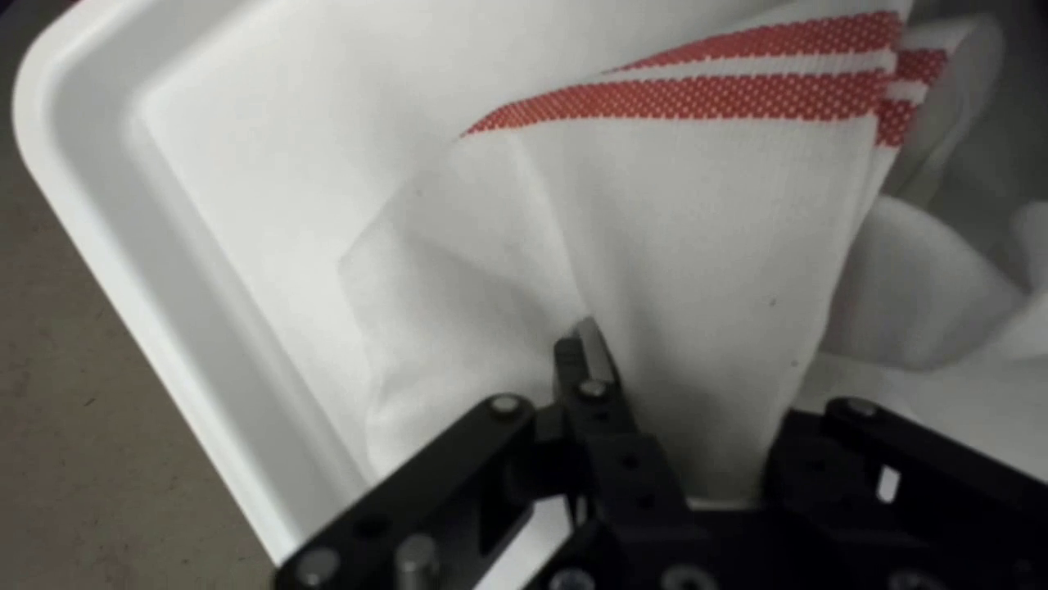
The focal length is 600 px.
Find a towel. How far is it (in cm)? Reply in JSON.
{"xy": [657, 201], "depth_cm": 13.9}
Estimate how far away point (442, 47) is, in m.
0.187
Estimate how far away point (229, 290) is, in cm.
20.2
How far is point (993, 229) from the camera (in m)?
0.160
